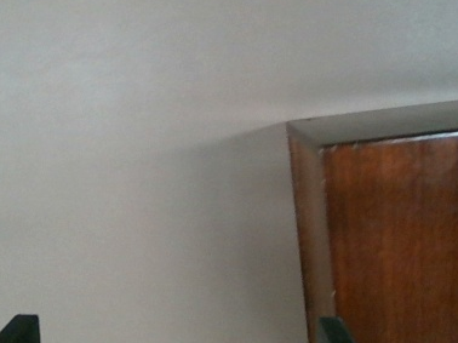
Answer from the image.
### Where do I need to move, side to side and up and down, to be pointing at the block at pixel (444, 213)? Give it in metres.
0.182 m right / 0.010 m up

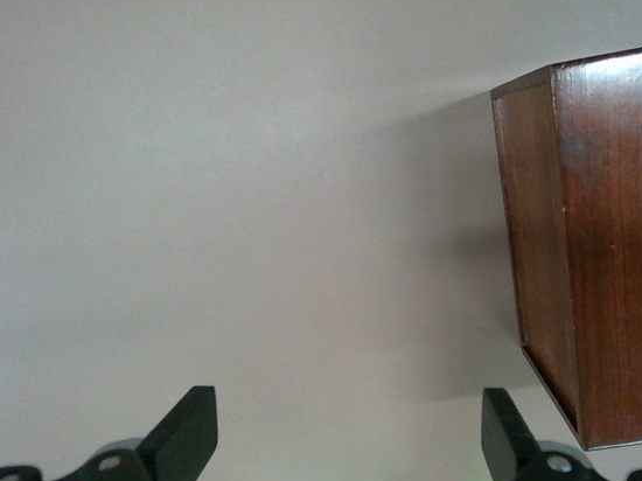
### Where do I need to move, side to side and up and down, to be pointing at the block at pixel (623, 145)? Give it in metres.
0.204 m right / 0.120 m up

